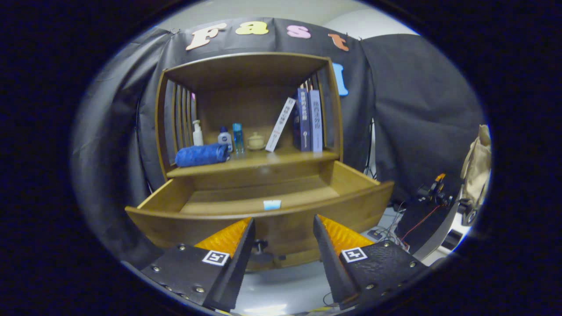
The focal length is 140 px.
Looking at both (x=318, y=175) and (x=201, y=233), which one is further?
(x=318, y=175)

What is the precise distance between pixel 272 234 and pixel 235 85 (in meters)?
0.707

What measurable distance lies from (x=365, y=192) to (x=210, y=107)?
0.740 metres

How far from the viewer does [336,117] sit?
0.407m

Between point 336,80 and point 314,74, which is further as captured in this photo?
point 314,74

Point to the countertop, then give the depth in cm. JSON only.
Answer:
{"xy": [254, 163], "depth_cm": 40.1}

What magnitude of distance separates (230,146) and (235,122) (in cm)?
15.1

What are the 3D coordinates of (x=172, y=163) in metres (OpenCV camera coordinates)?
(-0.371, 0.000, 0.369)

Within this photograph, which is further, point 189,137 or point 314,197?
point 189,137

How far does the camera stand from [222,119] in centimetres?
63.3

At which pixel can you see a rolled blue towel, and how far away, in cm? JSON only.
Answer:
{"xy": [202, 155], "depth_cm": 39.3}

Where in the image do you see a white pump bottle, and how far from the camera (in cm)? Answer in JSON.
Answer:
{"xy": [197, 133], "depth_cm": 53.6}

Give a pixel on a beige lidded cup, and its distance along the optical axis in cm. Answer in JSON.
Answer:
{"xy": [256, 141], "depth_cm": 59.9}

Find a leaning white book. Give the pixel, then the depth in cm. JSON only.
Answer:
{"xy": [281, 124], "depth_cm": 53.7}

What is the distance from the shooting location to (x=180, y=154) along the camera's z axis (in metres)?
0.375

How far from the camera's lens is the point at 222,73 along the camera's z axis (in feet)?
1.343

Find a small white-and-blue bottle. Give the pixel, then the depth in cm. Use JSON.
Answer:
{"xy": [225, 139], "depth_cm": 59.8}

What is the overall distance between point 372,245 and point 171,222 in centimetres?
24.6

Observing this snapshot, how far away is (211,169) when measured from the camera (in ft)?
1.205

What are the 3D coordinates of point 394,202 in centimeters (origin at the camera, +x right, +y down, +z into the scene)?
(93.8, 38.5, 92.6)

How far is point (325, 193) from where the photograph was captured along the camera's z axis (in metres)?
0.420

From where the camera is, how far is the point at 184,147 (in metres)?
0.458

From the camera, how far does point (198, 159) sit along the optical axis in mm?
390
